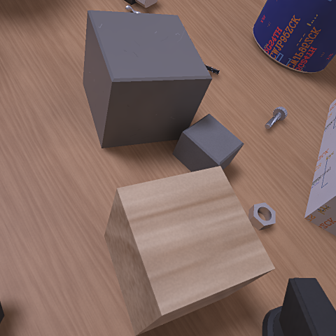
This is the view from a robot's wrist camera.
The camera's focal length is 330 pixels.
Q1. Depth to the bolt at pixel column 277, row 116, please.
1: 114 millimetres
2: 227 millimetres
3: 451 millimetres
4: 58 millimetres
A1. 2

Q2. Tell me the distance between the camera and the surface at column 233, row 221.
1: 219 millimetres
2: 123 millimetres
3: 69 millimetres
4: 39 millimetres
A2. 2

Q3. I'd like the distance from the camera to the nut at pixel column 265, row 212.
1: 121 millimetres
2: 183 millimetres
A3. 2

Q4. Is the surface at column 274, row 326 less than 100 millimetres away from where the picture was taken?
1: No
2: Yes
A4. 1

